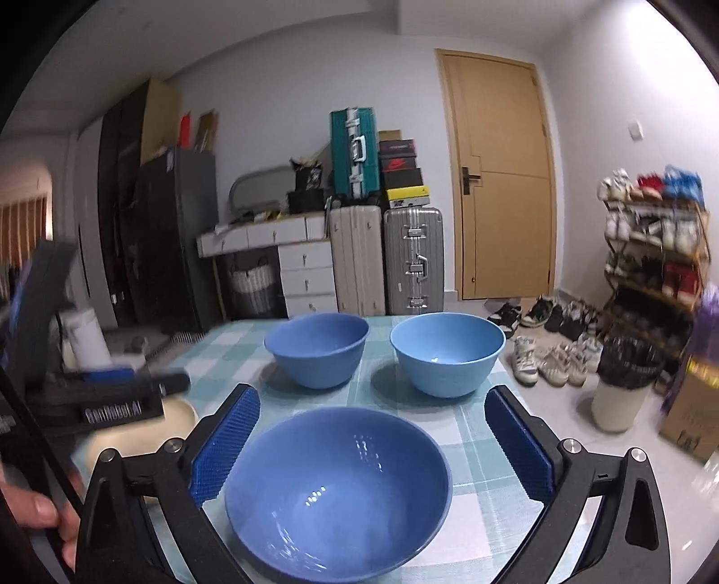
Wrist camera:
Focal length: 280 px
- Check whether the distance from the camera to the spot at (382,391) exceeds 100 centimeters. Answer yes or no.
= no
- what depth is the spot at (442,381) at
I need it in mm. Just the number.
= 330
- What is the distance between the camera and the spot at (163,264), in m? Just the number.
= 1.64
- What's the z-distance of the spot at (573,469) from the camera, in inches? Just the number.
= 2
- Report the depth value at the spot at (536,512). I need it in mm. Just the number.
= 178
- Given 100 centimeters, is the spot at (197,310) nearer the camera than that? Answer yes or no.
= no
